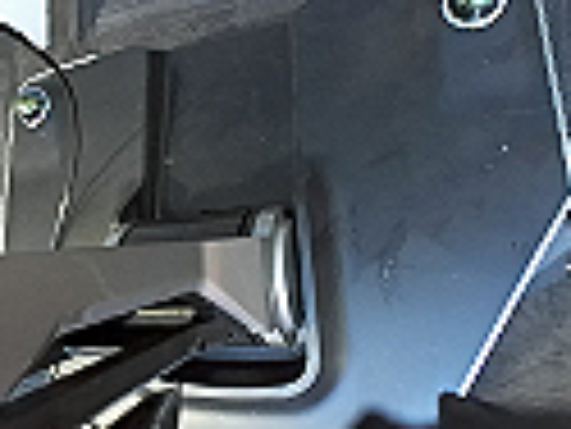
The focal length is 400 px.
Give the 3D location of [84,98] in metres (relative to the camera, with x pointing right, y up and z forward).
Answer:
(-0.268, 0.156, 0.507)

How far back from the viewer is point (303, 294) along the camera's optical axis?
371 millimetres

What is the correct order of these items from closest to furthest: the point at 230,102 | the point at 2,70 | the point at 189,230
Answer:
the point at 189,230 < the point at 230,102 < the point at 2,70

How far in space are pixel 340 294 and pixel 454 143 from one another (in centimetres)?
17.7

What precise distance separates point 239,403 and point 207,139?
30.1 cm

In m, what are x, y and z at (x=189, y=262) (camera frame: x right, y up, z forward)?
(-0.056, -0.028, 0.227)

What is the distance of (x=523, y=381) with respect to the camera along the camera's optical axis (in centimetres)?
60.5

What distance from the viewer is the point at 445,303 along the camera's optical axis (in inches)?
14.63

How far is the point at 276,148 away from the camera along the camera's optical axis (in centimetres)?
45.9

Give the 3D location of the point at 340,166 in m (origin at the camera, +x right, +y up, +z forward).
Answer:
(0.054, 0.048, 0.411)

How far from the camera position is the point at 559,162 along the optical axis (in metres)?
0.369

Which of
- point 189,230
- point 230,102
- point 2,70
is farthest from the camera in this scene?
point 2,70

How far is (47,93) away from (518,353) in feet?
2.478

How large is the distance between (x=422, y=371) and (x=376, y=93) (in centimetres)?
26.8

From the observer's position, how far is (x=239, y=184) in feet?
1.510

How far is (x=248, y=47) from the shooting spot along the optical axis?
0.505 meters

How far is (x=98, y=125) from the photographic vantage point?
49.4 cm

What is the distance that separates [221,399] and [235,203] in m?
0.208

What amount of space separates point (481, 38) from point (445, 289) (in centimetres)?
23.9

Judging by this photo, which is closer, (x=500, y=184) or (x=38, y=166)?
(x=500, y=184)

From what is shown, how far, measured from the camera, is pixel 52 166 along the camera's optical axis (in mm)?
501

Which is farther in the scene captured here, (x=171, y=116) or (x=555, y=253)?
(x=171, y=116)

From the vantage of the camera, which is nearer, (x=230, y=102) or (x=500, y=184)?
(x=500, y=184)
